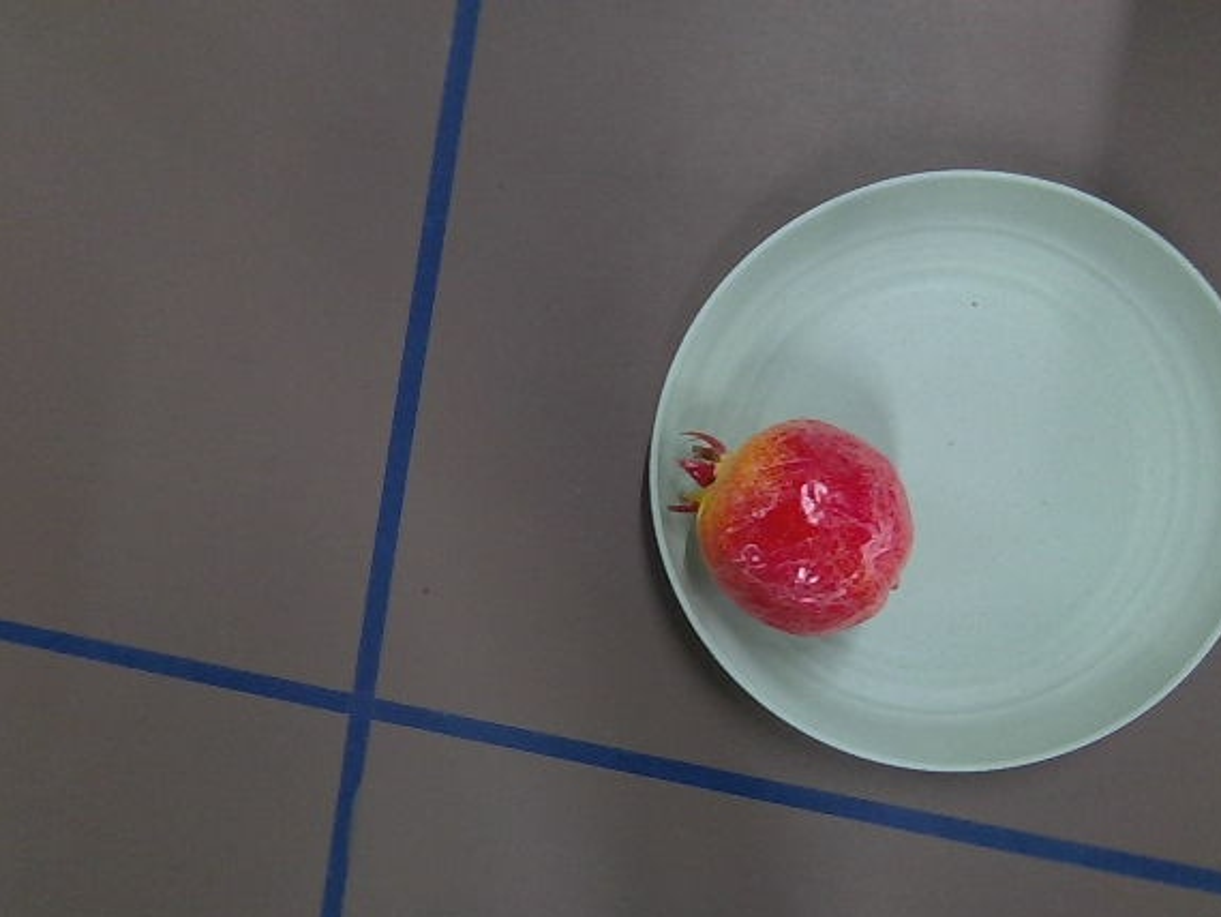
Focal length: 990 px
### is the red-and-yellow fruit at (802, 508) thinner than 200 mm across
yes

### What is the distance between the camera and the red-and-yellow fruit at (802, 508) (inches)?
13.4 in

